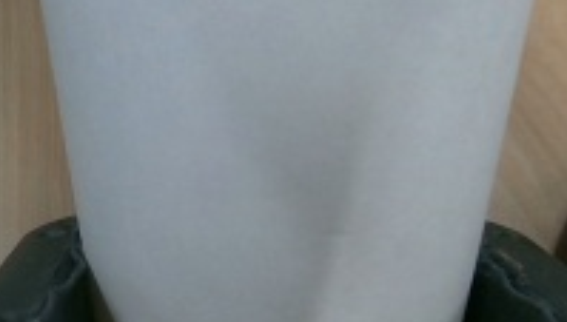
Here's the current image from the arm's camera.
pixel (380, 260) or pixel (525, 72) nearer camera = pixel (380, 260)
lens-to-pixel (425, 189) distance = 0.066 m
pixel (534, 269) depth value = 0.084 m
